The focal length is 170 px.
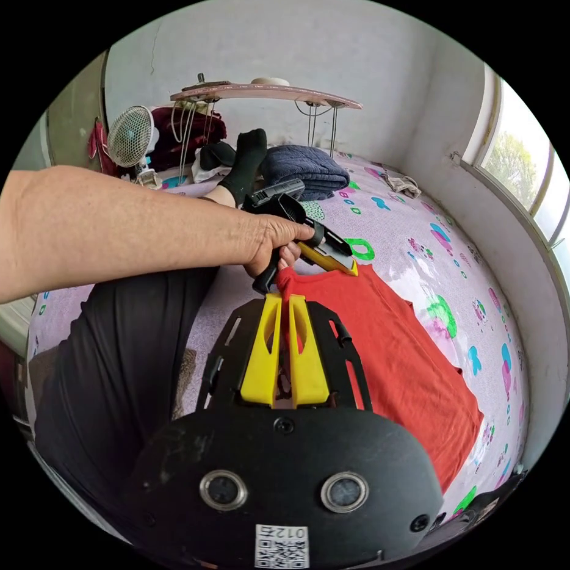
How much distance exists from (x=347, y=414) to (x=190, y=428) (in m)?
0.052

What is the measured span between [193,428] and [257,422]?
0.85 inches

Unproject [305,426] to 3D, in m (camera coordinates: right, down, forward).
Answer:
(0.006, 0.044, 0.042)

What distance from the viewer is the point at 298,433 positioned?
40 millimetres

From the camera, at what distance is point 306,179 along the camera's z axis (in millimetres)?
486

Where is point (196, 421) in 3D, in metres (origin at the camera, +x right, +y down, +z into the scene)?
(-0.029, 0.044, 0.040)

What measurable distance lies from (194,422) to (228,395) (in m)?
0.017

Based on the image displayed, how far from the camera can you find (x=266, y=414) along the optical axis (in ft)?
0.150

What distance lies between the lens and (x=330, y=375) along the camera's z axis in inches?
2.55

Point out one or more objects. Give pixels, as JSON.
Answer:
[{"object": "small fan", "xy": [130, 135]}, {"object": "folded dark blue towel", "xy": [305, 168]}, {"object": "patterned bed sheet", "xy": [430, 238]}, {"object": "black sock", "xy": [247, 155]}, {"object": "red long sleeve shirt", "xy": [406, 354]}]

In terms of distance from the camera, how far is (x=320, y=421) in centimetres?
4.3

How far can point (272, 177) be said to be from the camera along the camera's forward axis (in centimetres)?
46.6

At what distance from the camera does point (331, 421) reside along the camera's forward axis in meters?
0.043

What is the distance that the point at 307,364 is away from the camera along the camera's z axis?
0.071 m
